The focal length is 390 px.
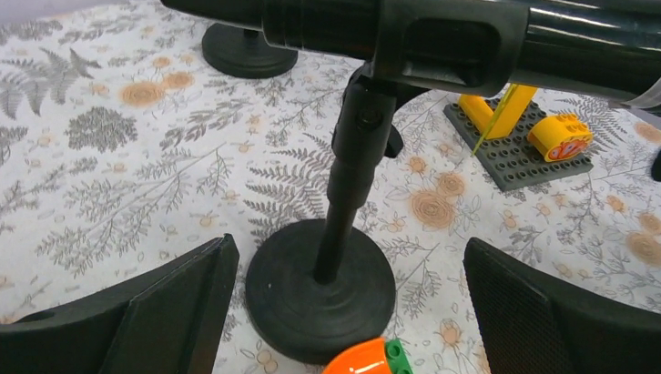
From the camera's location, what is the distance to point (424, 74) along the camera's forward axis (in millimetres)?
126

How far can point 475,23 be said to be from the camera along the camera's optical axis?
0.378 ft

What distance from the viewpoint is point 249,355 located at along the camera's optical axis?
263 millimetres

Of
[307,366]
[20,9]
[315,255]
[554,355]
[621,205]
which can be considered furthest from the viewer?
[20,9]

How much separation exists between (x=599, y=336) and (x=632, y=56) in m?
0.100

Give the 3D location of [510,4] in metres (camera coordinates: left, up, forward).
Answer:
(-0.054, 0.055, 0.113)

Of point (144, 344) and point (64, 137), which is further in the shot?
point (64, 137)

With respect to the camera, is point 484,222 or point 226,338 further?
point 484,222

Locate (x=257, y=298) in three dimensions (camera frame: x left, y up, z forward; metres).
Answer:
(0.051, -0.078, 0.277)

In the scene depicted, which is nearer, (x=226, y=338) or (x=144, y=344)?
(x=144, y=344)

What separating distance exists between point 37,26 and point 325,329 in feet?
1.541

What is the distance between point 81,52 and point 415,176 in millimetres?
385

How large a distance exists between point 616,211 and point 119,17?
61.6 centimetres

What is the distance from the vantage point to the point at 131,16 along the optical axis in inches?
19.65

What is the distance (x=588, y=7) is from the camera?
11.7 centimetres

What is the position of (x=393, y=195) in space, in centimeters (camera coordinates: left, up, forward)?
(-6.0, -0.8, 36.9)

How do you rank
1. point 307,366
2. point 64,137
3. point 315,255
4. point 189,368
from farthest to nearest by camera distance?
point 64,137 > point 315,255 > point 307,366 > point 189,368

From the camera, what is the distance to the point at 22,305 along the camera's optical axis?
267 millimetres

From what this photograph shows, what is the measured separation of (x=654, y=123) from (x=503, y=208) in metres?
0.356

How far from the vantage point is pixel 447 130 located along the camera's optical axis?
1.444 ft

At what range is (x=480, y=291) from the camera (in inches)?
4.90

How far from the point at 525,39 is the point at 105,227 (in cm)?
31.3

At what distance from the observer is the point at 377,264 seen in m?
0.304
